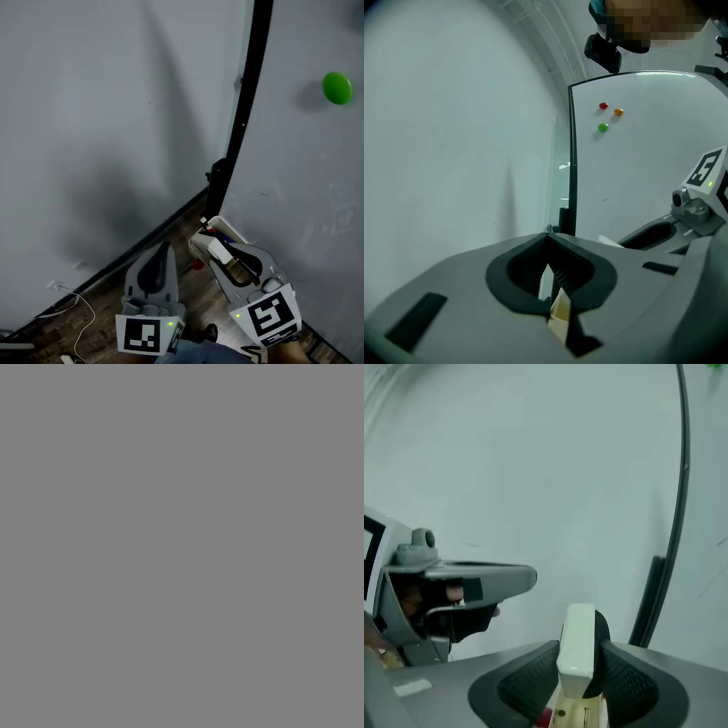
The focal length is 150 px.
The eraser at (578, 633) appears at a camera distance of 9.6 cm.
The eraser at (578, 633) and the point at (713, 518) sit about 14.5 cm from each other.
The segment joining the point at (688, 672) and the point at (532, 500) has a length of 65.0 cm.
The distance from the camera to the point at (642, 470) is 49.5 cm.
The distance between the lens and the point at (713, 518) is 7.5 cm.
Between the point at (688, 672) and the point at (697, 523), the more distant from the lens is the point at (697, 523).
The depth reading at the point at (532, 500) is 62.5 cm.
